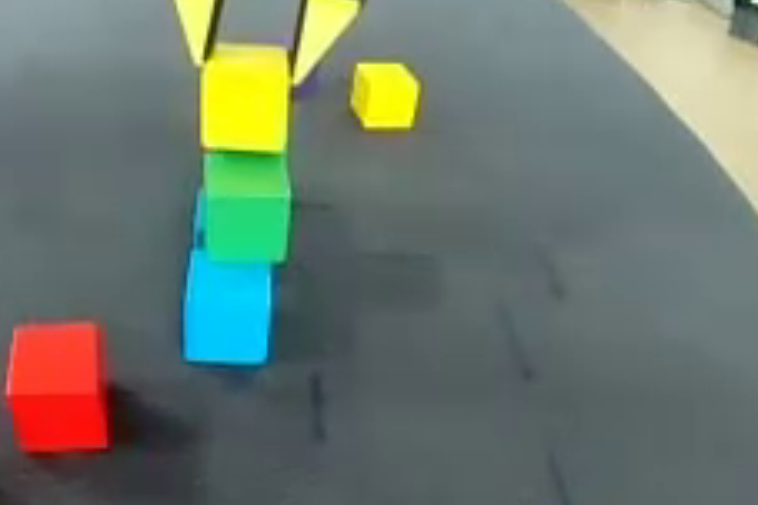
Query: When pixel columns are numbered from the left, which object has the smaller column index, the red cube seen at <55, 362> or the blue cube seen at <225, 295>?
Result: The red cube
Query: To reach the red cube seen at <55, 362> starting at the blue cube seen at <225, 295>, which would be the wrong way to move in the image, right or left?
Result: Right
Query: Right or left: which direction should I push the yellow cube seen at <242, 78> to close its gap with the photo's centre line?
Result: Right
